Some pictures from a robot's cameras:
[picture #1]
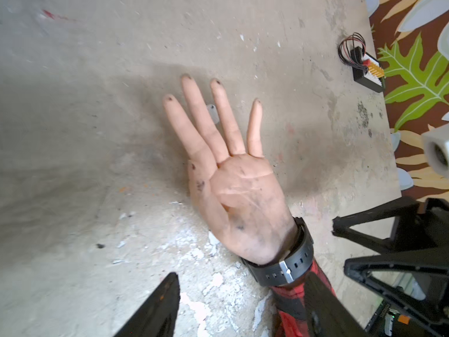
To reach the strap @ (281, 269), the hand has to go right.
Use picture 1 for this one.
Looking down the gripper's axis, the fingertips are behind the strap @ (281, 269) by 5.7 cm.
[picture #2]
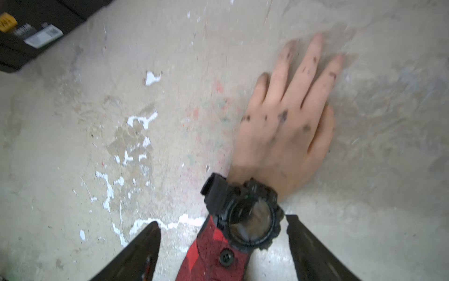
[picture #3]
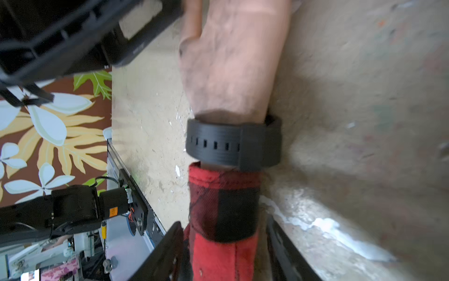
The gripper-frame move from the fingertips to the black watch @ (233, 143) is 0.5 cm to the right, 4.7 cm up and 1.6 cm forward.
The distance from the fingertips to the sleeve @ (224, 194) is 1.9 cm.
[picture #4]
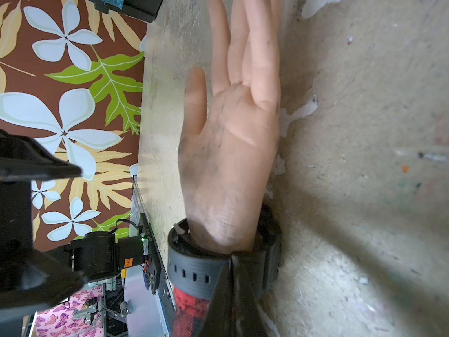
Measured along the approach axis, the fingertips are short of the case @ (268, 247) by 1.9 cm.
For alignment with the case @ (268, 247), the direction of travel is right.
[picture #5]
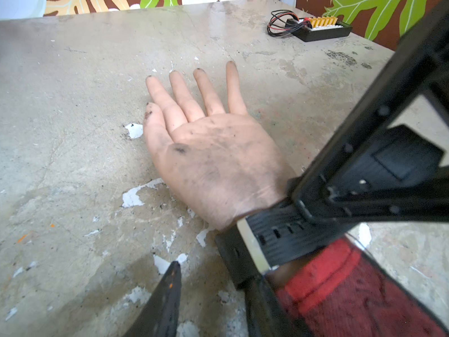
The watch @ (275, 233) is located 3.6 cm from the end effector's fingertips.
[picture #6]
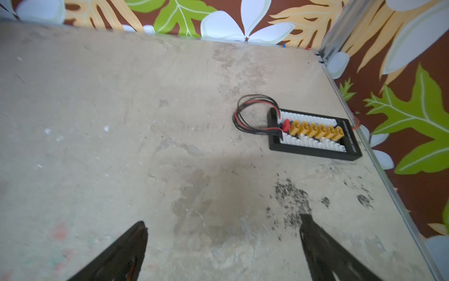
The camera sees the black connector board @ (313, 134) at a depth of 24.3 cm.
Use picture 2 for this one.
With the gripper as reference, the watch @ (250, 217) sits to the right.
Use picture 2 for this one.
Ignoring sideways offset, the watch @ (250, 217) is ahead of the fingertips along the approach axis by 2.7 cm.
